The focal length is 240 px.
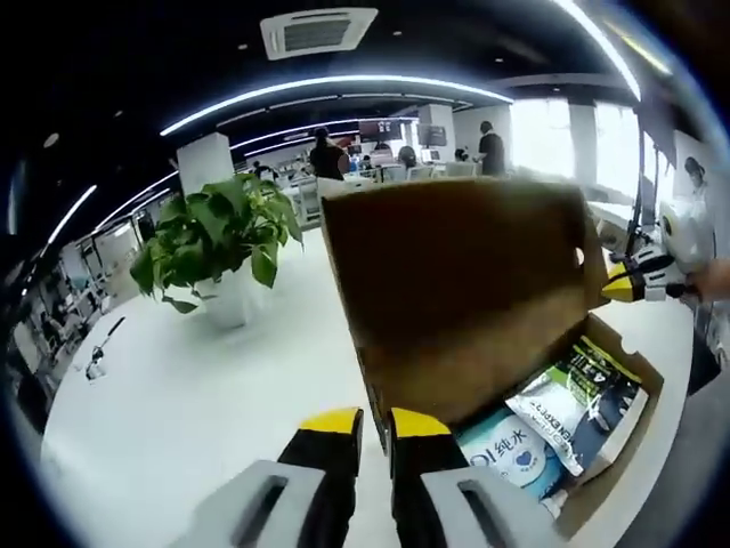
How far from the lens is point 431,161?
3161 mm

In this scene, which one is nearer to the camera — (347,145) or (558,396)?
(558,396)

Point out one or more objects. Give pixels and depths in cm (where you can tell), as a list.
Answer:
- potted plant (217,246): 28.4 cm
- brown cardboard shoe box (643,429)
- white counter (194,400): 27.9 cm
- dark pouch (593,400)

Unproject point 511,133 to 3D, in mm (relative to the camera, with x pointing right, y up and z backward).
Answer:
(2812, 3431, -3544)

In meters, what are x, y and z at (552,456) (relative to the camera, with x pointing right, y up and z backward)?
(0.163, -0.146, -0.140)

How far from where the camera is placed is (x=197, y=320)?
476 millimetres

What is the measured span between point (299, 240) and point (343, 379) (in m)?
0.316

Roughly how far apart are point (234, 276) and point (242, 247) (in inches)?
2.30

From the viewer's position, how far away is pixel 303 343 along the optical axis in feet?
1.250

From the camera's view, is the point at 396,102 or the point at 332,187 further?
the point at 396,102

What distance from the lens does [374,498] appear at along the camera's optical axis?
0.571ft

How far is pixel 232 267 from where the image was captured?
1.180 feet

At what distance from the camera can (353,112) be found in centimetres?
459.2

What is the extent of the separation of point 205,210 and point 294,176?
5.383 m

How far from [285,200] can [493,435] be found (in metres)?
0.544

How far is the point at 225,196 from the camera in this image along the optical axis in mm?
284

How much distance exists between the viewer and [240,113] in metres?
3.059

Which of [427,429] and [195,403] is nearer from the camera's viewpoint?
[427,429]
